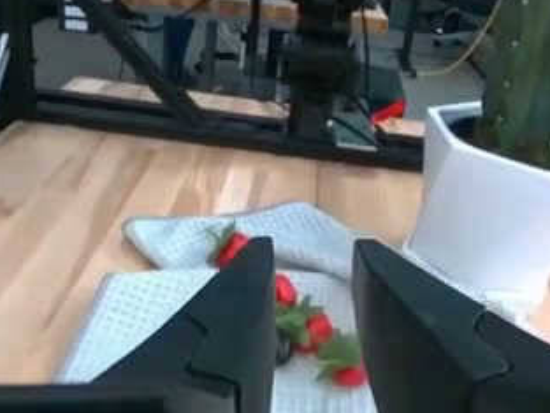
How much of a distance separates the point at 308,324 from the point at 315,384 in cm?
3.9

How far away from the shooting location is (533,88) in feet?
1.31

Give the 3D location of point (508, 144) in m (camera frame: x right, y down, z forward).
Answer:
(0.174, -0.046, 0.423)

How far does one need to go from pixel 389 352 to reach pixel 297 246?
39.2 cm

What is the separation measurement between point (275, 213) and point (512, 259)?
209mm

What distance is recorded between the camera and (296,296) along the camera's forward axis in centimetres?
41.9

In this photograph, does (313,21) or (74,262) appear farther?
(313,21)

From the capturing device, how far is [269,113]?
0.78 m

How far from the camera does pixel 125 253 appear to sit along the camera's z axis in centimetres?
48.3

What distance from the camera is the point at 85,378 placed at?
360 millimetres

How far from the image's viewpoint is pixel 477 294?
0.42 meters

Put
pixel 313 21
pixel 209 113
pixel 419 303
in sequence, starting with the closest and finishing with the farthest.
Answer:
1. pixel 419 303
2. pixel 313 21
3. pixel 209 113

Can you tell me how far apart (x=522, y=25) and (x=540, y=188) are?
0.370ft

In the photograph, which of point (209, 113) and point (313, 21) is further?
point (209, 113)

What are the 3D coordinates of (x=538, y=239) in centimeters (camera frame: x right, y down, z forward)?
(19.3, 2.4, 42.2)

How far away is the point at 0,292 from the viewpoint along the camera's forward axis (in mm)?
424

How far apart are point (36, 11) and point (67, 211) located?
266 millimetres

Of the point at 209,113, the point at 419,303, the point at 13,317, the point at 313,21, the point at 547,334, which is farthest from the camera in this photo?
the point at 209,113

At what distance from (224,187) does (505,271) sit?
11.50 inches

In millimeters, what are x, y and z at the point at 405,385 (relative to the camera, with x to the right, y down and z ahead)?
(18, 24, 79)

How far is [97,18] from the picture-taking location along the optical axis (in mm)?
628

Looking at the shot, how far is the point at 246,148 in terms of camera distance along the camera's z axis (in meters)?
0.69
